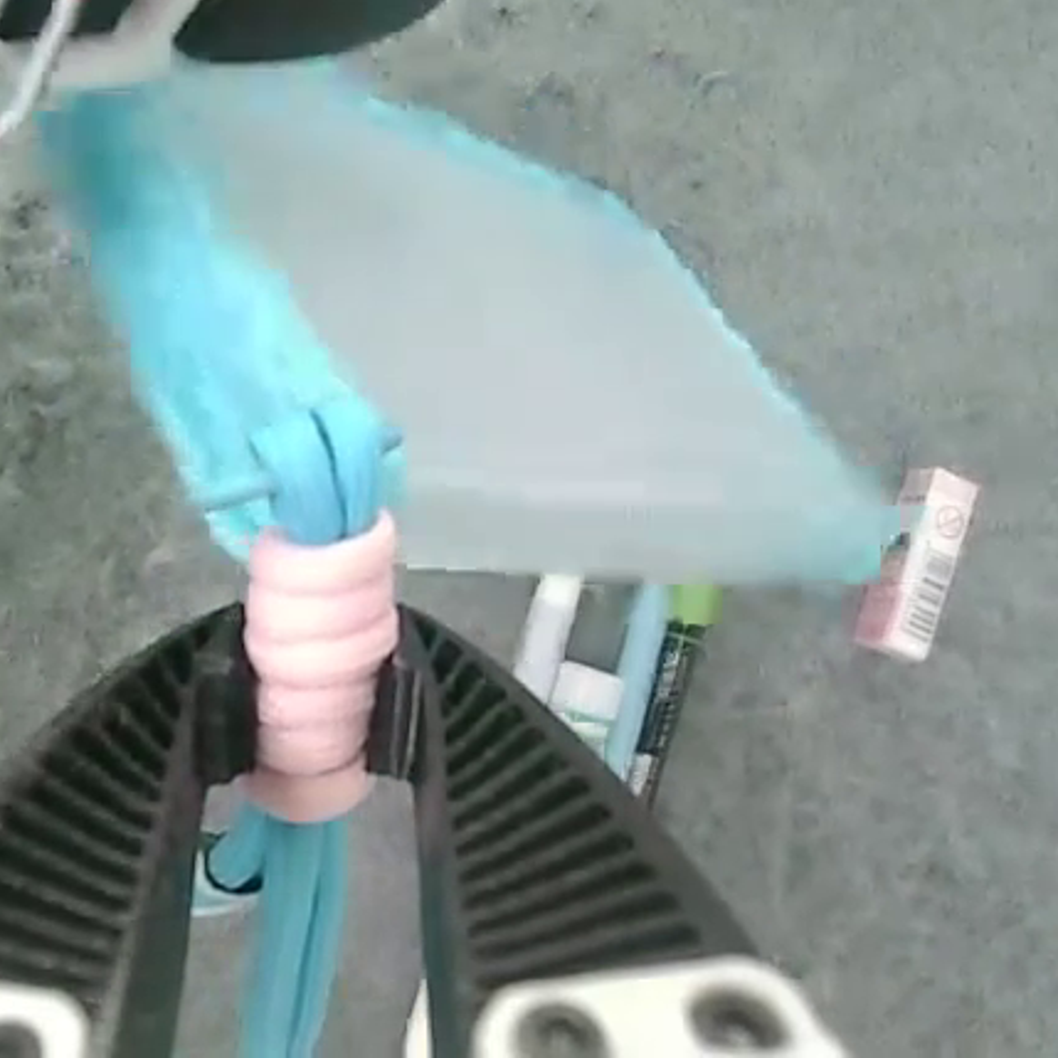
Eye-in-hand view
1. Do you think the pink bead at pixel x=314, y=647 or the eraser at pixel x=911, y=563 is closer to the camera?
pink bead
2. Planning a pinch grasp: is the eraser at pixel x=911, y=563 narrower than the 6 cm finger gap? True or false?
True
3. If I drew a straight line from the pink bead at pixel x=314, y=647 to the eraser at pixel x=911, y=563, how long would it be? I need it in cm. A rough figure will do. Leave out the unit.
30
